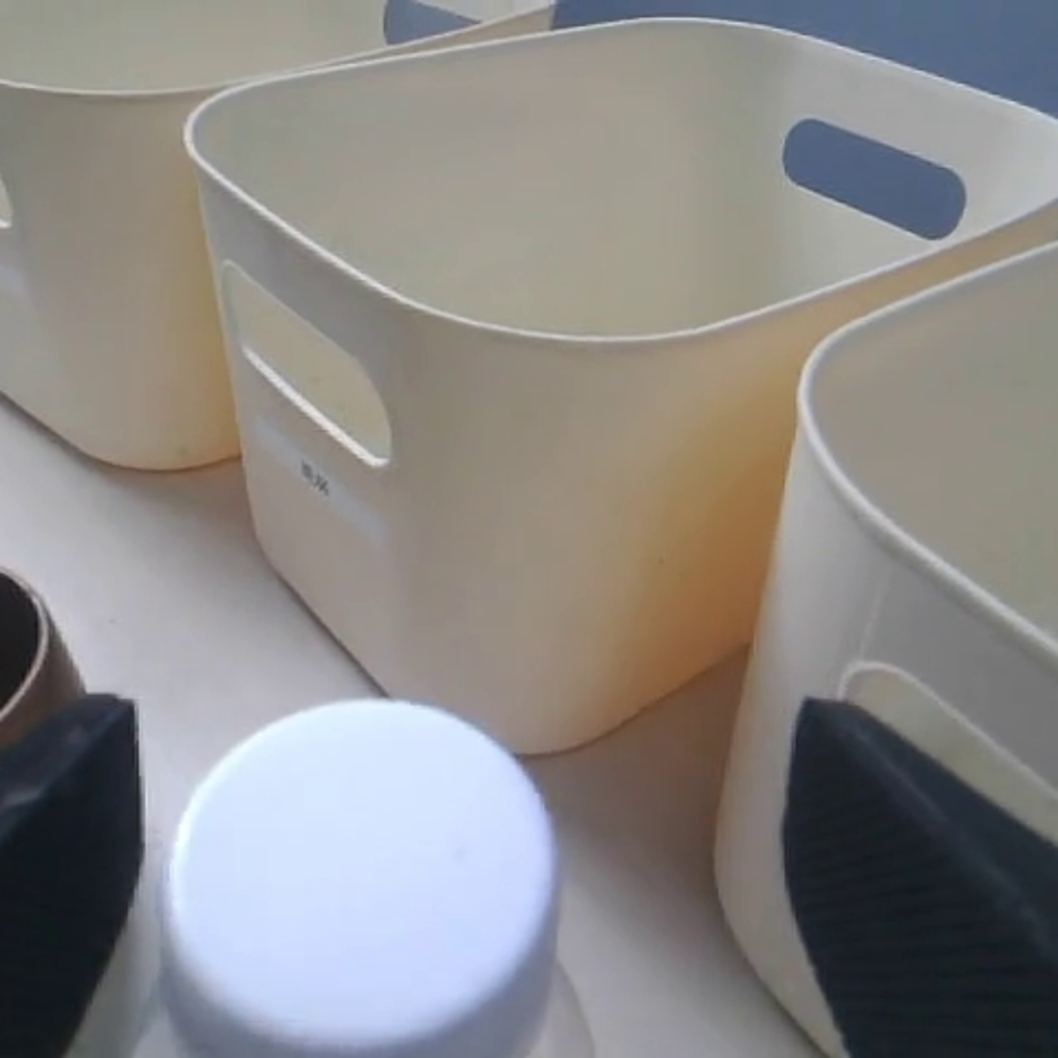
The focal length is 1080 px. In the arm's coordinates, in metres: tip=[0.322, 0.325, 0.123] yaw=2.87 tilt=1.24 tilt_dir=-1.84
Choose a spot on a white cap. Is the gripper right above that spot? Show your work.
White cap: pixel (360, 871)
Where the gripper would land: (472, 771)
Offset right in the picture ≈ -0.011 m
Offset up in the picture ≈ -0.018 m
Picture right, in the arm's axes = (cos(yaw), sin(yaw)) = (cos(2.87), sin(2.87)) = (-0.963, 0.268)
Picture up, in the arm's axes = (-sin(yaw), cos(yaw)) = (-0.268, -0.963)
Move = offset right * picture right + offset up * picture up = -0.011 * (-0.963, 0.268) + (-0.018) * (-0.268, -0.963) = (0.015, 0.014) m
Target = tip + move = (0.322, 0.325) + (0.015, 0.014) = (0.337, 0.339) m
Length of the move = sqrt(0.015^2 + 0.014^2) = 0.021 m
Lined up (within 0.02 m)? 0.021 >= 0.02, so no
